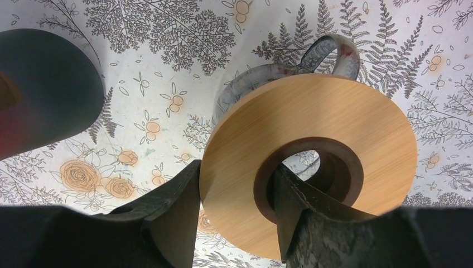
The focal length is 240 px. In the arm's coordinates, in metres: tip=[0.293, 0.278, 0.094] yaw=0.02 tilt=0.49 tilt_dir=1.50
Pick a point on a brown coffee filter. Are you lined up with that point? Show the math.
Brown coffee filter: pixel (321, 113)
Where the gripper would land: (237, 166)
Offset right in the picture ≈ 0.040 m
Offset up in the picture ≈ 0.039 m
Picture right, in the arm's axes = (cos(yaw), sin(yaw)) = (cos(0.02), sin(0.02)) = (1.000, 0.020)
Picture up, in the arm's axes = (-sin(yaw), cos(yaw)) = (-0.020, 1.000)
Move = offset right × picture right + offset up × picture up = 0.040 × (1.000, 0.020) + 0.039 × (-0.020, 1.000) = (0.039, 0.040) m
Target = tip + move = (0.293, 0.278) + (0.039, 0.040) = (0.332, 0.318) m
Length of the move = √(0.039² + 0.040²) = 0.056 m
Lined up (within 0.02 m)? 0.056 ≥ 0.02, so no
